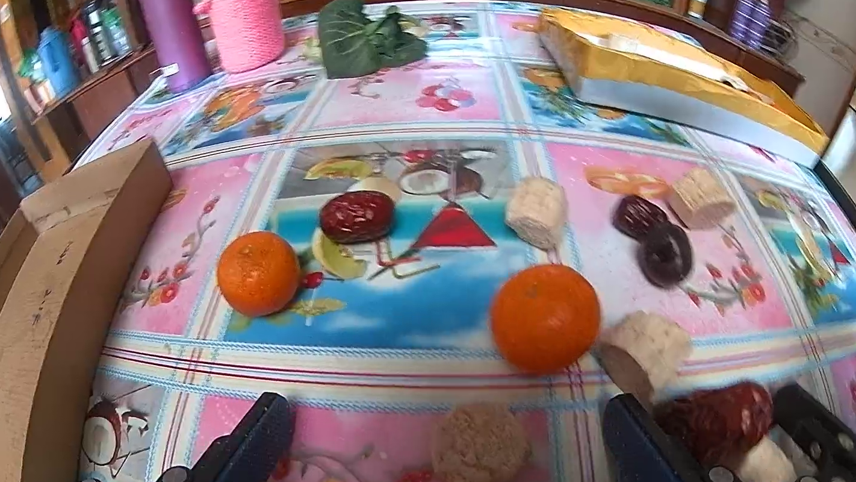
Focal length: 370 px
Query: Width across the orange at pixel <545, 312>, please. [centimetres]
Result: Maybe 3.5 cm.
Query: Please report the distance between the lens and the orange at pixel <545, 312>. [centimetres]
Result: I'd estimate 10.5 cm.
